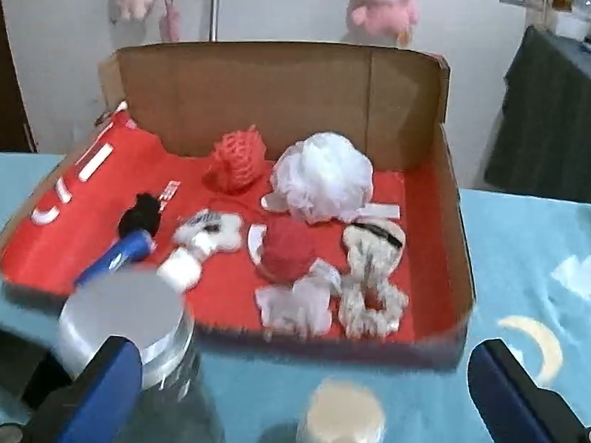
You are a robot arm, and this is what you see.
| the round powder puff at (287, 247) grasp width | 4.3cm. |
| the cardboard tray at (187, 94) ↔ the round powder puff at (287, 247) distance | 23.1cm. |
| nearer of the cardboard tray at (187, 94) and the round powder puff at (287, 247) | The round powder puff. |
